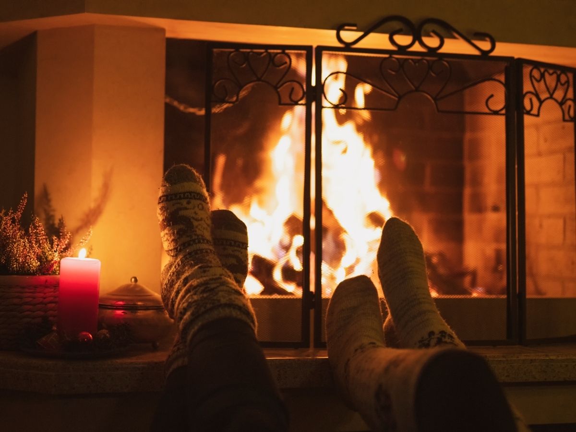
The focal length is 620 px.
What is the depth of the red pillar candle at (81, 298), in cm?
114.9
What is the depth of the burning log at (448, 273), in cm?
153.3
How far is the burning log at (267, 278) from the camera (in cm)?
147.6
